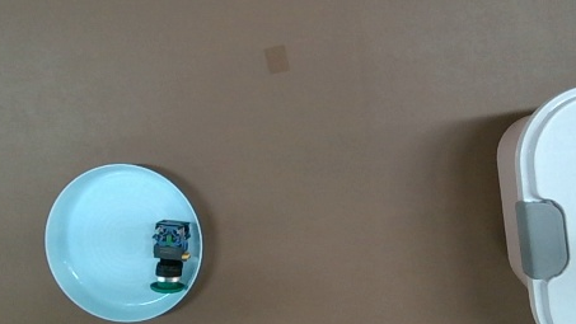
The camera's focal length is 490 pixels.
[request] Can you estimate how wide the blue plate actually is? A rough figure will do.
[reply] 18 centimetres
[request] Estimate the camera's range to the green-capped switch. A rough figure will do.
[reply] 55 centimetres
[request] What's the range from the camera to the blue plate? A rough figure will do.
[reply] 58 centimetres
